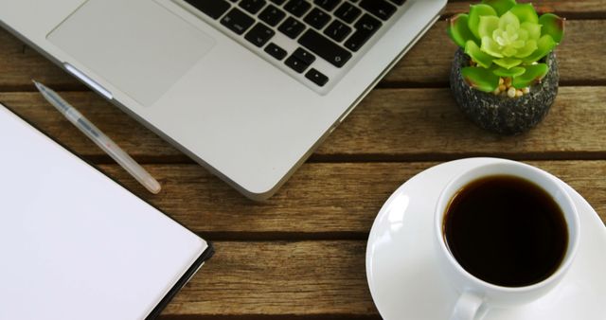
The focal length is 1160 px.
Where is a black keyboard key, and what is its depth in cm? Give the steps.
Position in the image: (325, 48)
Endpoints: (302, 35), (347, 61)
Span in the image = √((347 − 302)² + (61 − 35)²) = 52 px
Actual span ≈ 3.9 cm
Distance = focal length × actual span / span in the image = 1160 × 3.9 / 52 = 87.0 cm
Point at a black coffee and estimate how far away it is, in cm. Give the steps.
Position in the image: (506, 231)
Endpoints: (447, 207), (564, 253)
Span in the image = √((564 − 447)² + (253 − 207)²) = 126 px
Actual span ≈ 8.5 cm
Distance = focal length × actual span / span in the image = 1160 × 8.5 / 126 = 78.3 cm
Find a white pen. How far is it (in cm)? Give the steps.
Position in the image: (99, 139)
Endpoints: (32, 80), (159, 191)
Span in the image = √((159 − 32)² + (191 − 80)²) = 169 px
Actual span ≈ 13.0 cm
Distance = focal length × actual span / span in the image = 1160 × 13.0 / 169 = 89.2 cm
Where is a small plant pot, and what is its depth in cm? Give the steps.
Position in the image: (505, 106)
Endpoints: (454, 97), (552, 103)
Span in the image = √((552 − 454)² + (103 − 97)²) = 98 px
Actual span ≈ 7.2 cm
Distance = focal length × actual span / span in the image = 1160 × 7.2 / 98 = 85.2 cm
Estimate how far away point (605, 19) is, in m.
0.930
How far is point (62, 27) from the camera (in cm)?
92.7
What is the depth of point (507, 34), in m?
0.814
